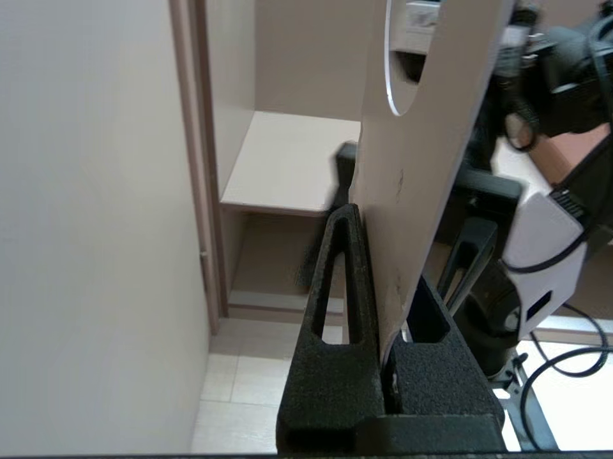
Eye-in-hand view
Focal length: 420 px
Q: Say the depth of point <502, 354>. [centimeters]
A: Around 44.6 centimeters.
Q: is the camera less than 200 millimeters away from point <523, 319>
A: No.
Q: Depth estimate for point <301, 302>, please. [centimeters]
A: Around 120.2 centimeters.
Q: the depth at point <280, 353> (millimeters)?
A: Around 1142 millimeters.
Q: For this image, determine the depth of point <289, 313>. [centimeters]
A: Around 120.3 centimeters.
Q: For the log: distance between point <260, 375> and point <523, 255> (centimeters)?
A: Around 85.2 centimeters.
